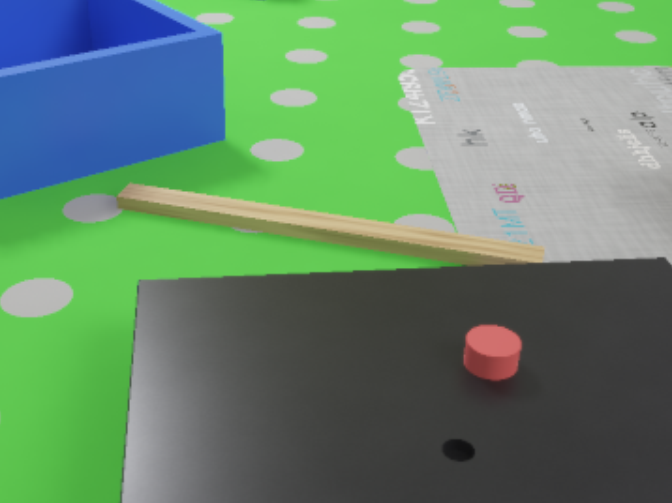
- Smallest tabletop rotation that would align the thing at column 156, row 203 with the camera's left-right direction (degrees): 15
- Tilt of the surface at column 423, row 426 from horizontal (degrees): 0
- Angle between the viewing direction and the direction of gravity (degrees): 60
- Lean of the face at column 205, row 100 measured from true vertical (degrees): 0
